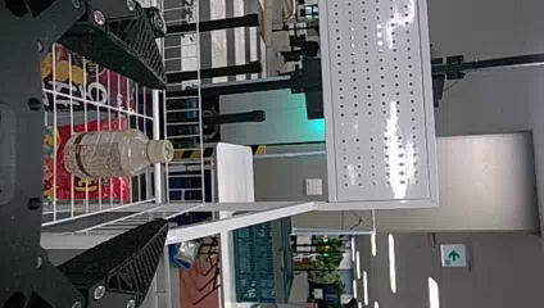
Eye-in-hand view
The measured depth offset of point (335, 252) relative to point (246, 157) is 7.9 ft.
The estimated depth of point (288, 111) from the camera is 7.4 ft.
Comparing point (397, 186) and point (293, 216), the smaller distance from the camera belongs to point (397, 186).
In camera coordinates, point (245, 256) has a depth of 4.5 ft.
